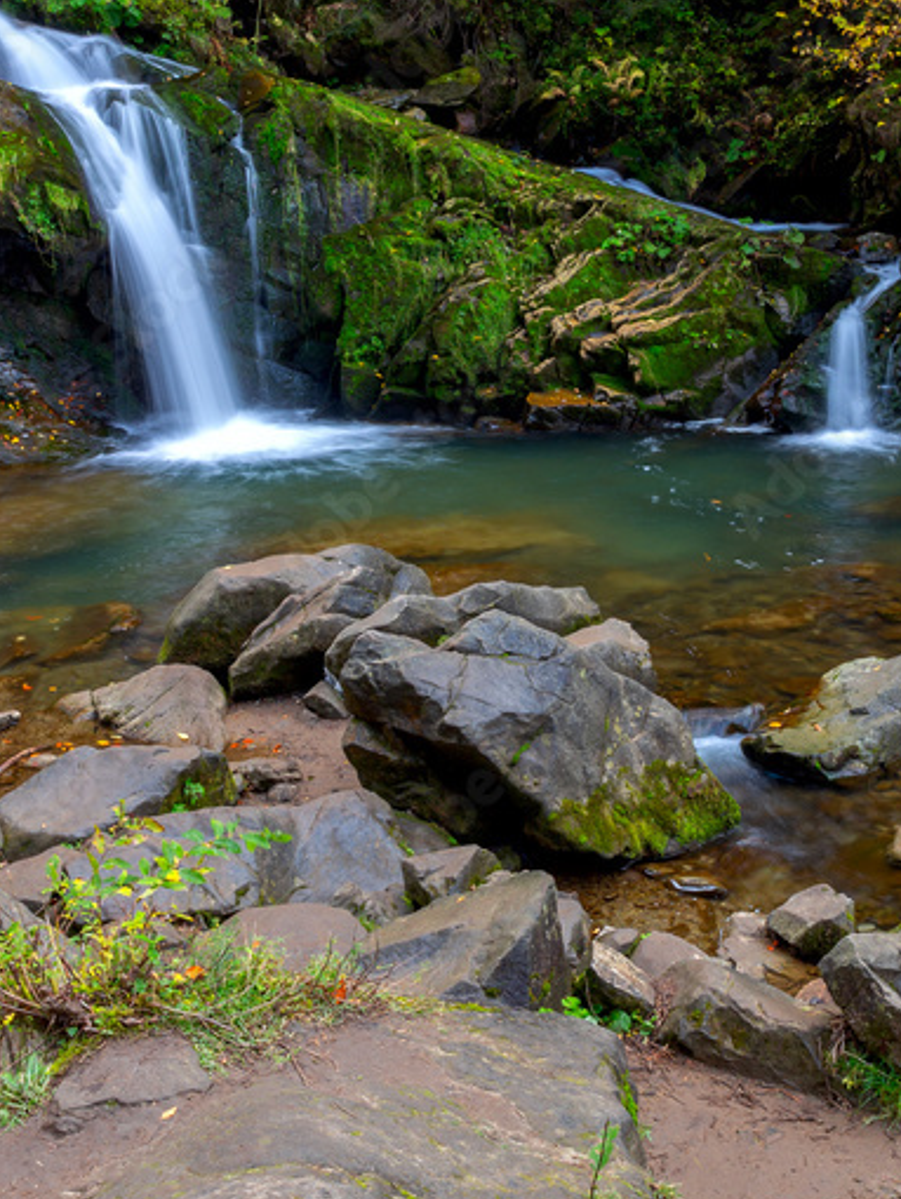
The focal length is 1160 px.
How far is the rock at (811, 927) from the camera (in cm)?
438.7
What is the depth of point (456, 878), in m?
4.406
